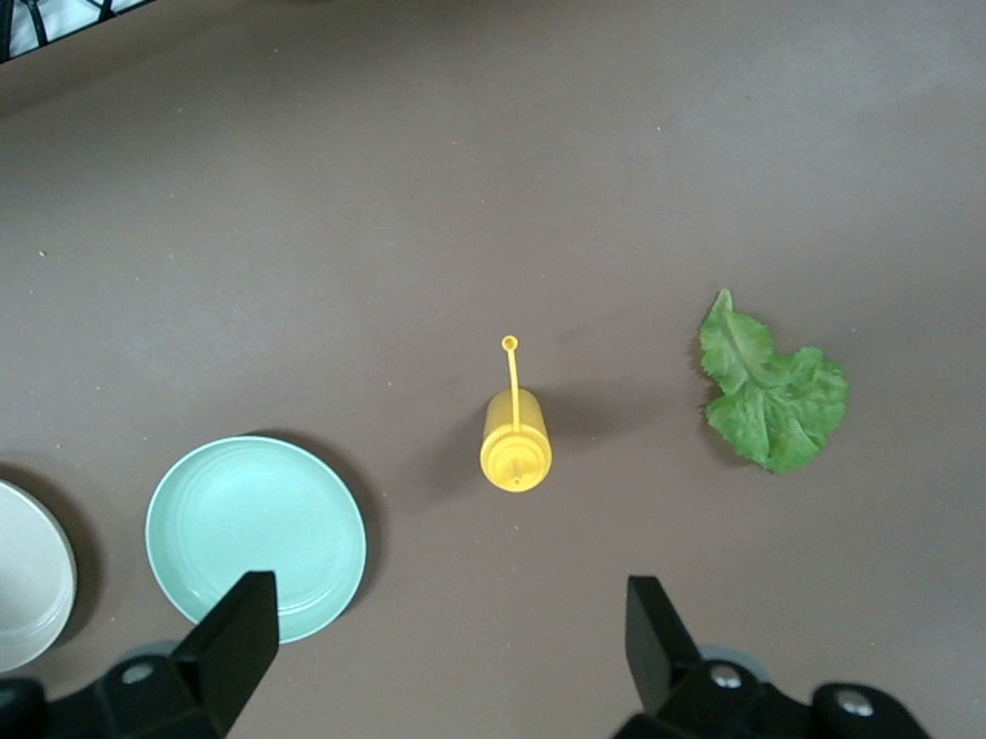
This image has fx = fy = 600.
**Question:** Before grasping, the arm should get the leaf into the image centre. Should the camera yaw left or right? Return JSON.
**Answer:** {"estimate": "right"}

**Question:** If the camera were pointing due north, would the yellow squeeze bottle at (515,454) be east or west of the leaf? Return JSON.
**Answer:** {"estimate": "west"}

**Question:** When adding a border on one side to centre the mint-green plate at (248,501), which side is left without a border, left or right? Return JSON.
**Answer:** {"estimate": "right"}

**Question:** Cutting the print down the middle and keeping only the left piece, would you still have most of the mint-green plate at (248,501)? Return JSON.
**Answer:** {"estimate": "yes"}

